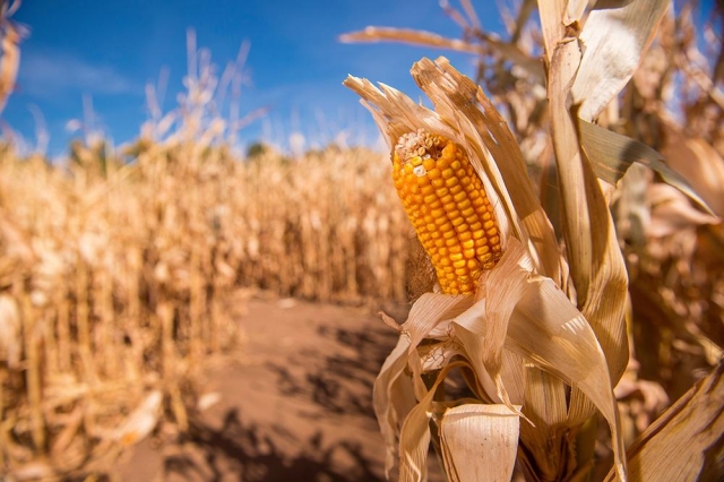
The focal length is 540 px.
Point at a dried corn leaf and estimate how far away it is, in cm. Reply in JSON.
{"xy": [556, 346], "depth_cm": 27.8}
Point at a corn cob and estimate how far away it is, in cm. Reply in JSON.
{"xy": [446, 208], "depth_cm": 31.5}
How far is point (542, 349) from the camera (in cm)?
28.3
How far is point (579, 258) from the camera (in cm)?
29.7
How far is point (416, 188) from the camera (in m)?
0.314
